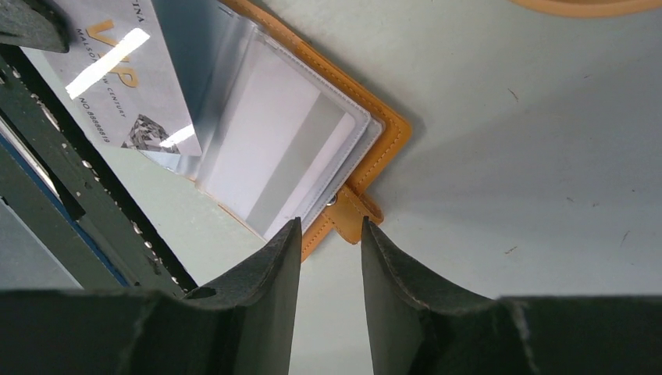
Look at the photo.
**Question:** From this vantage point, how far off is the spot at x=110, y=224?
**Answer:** About 242 mm.

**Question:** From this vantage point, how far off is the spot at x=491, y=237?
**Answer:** About 152 mm.

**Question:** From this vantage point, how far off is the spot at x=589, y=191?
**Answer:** About 129 mm.

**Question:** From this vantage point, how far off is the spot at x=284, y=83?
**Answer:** About 137 mm.

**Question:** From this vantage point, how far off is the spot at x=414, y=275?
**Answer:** About 87 mm.

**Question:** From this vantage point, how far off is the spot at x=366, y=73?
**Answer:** About 135 mm.

